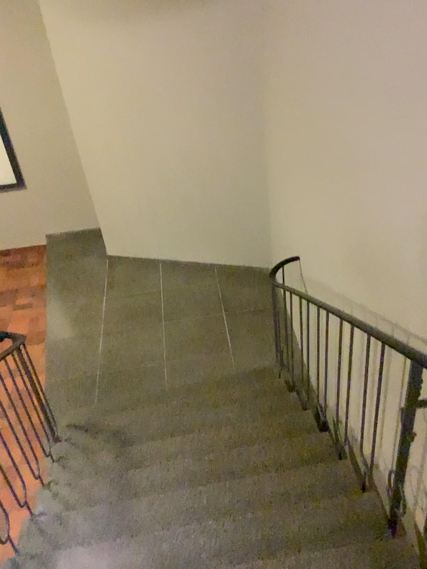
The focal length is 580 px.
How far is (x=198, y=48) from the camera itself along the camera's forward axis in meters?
4.93

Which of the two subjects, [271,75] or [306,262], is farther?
[271,75]

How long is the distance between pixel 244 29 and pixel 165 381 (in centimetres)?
287

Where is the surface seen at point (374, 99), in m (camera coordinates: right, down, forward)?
(0.60, -0.69, 2.15)

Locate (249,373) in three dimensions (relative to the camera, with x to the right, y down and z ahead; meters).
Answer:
(0.29, 0.71, 4.58)

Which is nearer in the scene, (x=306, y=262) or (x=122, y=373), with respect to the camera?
(x=306, y=262)

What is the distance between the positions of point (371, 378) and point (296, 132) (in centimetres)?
178

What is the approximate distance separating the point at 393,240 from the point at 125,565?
64.5 inches

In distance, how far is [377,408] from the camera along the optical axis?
2478 mm

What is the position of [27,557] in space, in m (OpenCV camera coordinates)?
(-0.78, 1.14, 2.43)

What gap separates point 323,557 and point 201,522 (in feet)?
1.91

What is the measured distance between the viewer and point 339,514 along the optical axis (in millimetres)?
2442

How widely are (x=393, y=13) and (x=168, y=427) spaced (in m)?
2.74

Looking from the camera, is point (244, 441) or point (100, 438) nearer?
point (244, 441)

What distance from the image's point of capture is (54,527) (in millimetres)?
2659

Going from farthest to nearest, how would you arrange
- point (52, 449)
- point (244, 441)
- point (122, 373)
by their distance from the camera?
1. point (122, 373)
2. point (52, 449)
3. point (244, 441)

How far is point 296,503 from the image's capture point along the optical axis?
2.58m

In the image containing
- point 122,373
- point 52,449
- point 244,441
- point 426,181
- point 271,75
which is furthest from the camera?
point 122,373

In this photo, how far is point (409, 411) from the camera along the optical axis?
208 cm

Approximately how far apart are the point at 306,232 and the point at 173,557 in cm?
218

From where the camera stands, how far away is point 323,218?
326 centimetres

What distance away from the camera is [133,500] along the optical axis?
2819 millimetres

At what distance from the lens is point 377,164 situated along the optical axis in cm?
223
